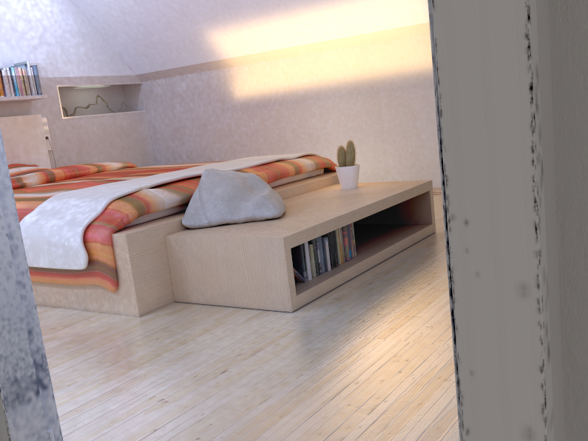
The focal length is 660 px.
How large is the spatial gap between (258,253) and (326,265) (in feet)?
1.42

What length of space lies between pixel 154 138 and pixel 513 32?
21.8 feet

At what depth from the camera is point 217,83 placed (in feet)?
20.5

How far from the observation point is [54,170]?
469 centimetres

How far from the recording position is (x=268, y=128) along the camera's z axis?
6027 millimetres

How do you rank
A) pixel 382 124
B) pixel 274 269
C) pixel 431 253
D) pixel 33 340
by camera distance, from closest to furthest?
pixel 33 340 → pixel 274 269 → pixel 431 253 → pixel 382 124

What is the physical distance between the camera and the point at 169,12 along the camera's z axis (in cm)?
579

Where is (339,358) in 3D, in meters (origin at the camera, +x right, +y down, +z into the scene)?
(0.14, 0.44, 2.06)

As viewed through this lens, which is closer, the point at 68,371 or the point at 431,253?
the point at 68,371

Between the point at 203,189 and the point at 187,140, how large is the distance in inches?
142

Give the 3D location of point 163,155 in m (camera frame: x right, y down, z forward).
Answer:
(-1.35, -0.68, 6.85)

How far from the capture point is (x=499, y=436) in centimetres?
52

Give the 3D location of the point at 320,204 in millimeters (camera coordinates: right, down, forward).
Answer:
(134, -79, 3293)

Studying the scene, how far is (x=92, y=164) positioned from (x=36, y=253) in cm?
218

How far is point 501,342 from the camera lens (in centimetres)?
50

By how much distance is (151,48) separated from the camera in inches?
248

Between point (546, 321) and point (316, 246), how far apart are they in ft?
7.87

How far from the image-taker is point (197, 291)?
2.86m

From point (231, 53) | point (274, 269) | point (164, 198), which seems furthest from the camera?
point (231, 53)

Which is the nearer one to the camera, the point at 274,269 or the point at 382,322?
the point at 382,322

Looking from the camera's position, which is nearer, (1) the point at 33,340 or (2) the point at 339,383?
(1) the point at 33,340

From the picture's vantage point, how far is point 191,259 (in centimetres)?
284

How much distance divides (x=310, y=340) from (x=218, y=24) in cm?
411
